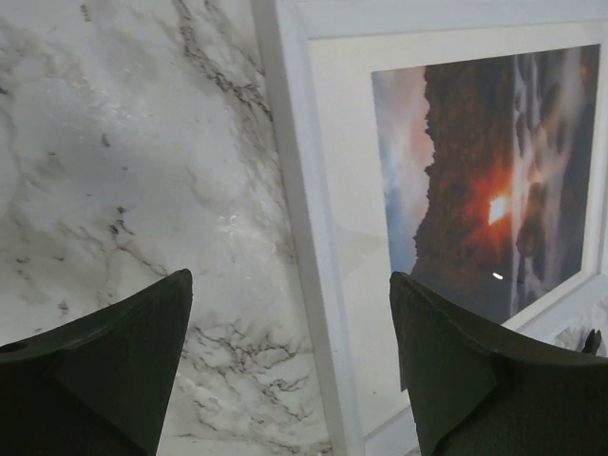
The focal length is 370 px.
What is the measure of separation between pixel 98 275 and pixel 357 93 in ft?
0.593

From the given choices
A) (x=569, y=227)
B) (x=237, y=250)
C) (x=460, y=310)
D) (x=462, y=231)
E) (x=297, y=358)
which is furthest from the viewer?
(x=569, y=227)

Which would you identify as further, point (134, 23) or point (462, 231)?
point (462, 231)

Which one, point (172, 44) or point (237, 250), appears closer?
point (172, 44)

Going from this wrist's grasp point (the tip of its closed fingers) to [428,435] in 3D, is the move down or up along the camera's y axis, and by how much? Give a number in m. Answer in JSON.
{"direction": "down", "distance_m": 0.038}

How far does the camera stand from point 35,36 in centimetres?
15.3

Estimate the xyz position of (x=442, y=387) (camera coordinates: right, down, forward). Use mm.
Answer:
(34, 39, 92)

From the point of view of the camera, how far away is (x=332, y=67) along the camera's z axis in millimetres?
222

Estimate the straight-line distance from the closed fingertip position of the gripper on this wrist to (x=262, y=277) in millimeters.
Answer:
86

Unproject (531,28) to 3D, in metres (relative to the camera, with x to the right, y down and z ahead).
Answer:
(0.194, -0.177, 0.318)

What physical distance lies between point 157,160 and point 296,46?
0.310ft

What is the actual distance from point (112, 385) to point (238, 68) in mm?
167

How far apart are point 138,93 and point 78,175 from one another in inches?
1.87

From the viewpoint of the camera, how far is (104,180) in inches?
6.95

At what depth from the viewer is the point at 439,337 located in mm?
94

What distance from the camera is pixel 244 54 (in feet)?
0.653

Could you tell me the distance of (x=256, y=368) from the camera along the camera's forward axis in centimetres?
24.3

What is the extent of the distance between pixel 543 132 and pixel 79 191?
0.383 m

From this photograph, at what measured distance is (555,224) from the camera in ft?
1.293

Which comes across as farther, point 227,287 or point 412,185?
point 412,185

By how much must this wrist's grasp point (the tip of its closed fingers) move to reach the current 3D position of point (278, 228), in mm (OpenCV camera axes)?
(-11, -21, 82)

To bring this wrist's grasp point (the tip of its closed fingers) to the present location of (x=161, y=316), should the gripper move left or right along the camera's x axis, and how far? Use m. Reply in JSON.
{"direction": "left", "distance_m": 0.039}

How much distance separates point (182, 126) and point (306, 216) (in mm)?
82

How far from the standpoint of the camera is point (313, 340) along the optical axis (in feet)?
0.862

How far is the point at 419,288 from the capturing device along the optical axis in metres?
0.122

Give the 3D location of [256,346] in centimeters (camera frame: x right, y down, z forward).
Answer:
(-3.2, 7.3, 24.0)

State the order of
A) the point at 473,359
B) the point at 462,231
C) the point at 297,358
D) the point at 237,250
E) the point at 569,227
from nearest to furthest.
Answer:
the point at 473,359
the point at 237,250
the point at 297,358
the point at 462,231
the point at 569,227
